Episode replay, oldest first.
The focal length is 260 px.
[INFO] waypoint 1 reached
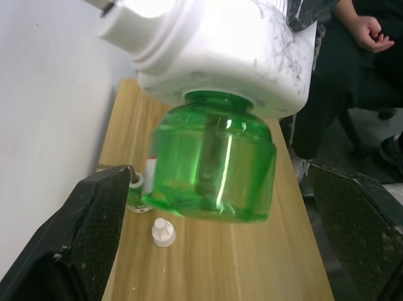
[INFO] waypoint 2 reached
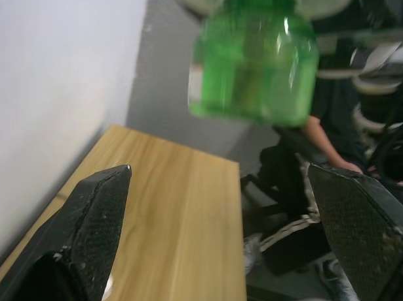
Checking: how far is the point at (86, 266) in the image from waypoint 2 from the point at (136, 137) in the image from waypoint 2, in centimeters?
Around 46.4 cm.
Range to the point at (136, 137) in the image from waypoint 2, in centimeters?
That's 51.2 cm.
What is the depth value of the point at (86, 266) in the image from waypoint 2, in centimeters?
6.3 cm from the camera.
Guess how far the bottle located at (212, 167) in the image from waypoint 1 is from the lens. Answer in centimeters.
The depth is 8.4 cm.
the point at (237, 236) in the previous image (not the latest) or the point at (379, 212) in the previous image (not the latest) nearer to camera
Pretty sure it's the point at (379, 212) in the previous image (not the latest).
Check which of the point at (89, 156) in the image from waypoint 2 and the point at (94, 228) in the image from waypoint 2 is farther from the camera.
The point at (89, 156) in the image from waypoint 2 is deeper.
